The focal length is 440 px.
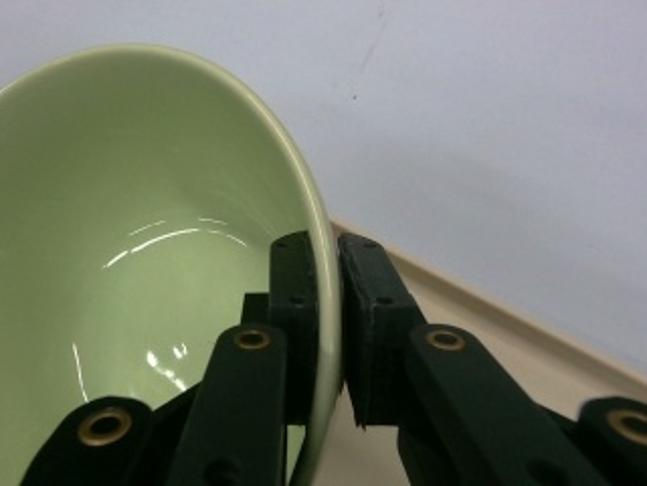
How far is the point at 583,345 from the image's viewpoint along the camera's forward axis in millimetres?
158

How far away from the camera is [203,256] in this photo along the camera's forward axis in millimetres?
138

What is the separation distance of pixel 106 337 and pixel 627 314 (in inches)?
7.20

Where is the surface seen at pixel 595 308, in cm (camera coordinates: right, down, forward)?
(10.1, 2.5, 17.2)

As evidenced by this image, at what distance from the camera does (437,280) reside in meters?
0.176

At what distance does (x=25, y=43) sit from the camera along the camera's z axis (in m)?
0.300

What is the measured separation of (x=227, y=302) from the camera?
136mm

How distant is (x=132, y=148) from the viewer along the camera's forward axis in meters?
0.103

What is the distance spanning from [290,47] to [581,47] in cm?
15.1

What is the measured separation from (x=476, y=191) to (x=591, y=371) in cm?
8.3

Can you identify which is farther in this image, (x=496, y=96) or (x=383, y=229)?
(x=496, y=96)

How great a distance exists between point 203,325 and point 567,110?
18.9cm

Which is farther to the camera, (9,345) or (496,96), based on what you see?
(496,96)

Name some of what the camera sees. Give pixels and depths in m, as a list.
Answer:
- bowl (61, 304): 0.123 m

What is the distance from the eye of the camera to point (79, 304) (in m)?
0.128

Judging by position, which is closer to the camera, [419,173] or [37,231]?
[37,231]

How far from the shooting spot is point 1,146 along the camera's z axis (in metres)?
0.094

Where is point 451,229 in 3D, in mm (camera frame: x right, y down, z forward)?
(55, -6, 194)
